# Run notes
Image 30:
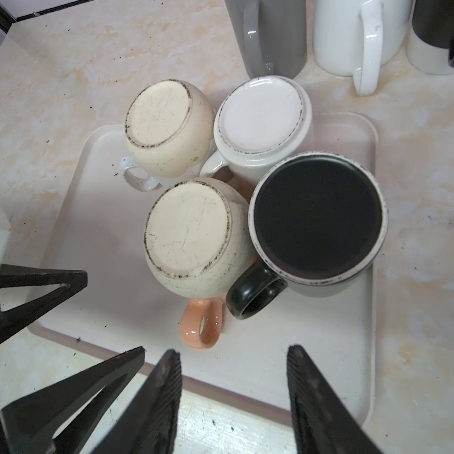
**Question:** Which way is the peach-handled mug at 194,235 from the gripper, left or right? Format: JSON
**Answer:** {"answer": "left"}

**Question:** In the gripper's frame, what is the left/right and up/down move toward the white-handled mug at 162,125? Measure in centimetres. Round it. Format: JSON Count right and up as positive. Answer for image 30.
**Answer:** {"right_cm": -6, "up_cm": 5}

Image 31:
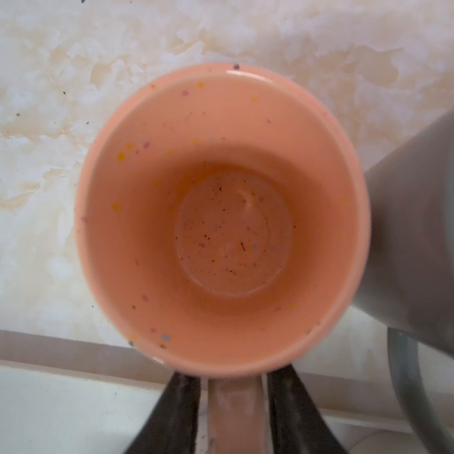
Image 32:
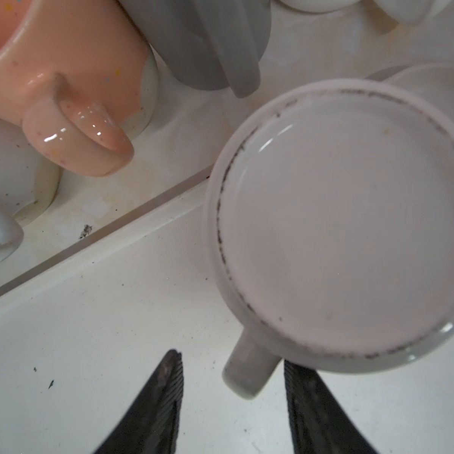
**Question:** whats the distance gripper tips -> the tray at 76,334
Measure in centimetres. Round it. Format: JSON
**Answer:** {"answer_cm": 14}

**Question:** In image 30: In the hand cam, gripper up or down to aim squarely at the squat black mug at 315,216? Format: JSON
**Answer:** {"answer": "up"}

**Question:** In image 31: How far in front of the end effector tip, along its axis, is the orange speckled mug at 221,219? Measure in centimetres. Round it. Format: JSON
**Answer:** {"answer_cm": 7}

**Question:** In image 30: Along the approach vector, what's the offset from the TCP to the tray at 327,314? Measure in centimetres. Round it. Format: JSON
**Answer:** {"answer_cm": 10}

